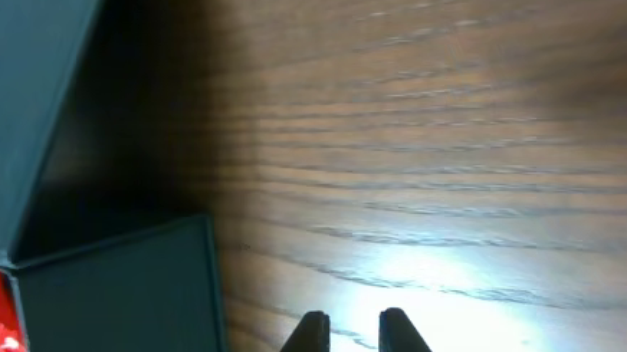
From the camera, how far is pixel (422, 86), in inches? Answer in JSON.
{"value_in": 5.7}

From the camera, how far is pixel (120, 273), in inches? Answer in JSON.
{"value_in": 6.9}

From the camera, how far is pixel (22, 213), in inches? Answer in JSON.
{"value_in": 5.8}

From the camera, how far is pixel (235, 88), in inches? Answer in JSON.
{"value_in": 7.5}

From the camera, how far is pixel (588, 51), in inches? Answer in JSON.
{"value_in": 4.7}

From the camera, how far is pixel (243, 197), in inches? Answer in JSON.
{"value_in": 7.8}

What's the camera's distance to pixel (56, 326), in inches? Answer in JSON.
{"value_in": 6.2}

